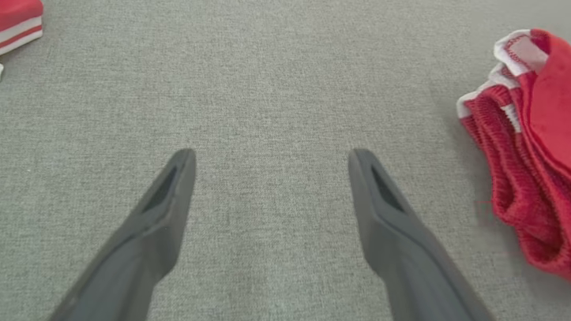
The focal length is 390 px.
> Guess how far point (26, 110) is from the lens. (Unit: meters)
0.201 meters.
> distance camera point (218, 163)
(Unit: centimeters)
20.9 centimeters, roughly.
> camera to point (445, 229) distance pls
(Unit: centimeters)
Point (445, 229) sits about 22.2 centimeters away.
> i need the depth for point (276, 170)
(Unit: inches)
8.4 inches from the camera.
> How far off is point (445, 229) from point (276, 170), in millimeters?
Roughly 99 millimeters in a straight line.
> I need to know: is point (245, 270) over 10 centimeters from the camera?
yes
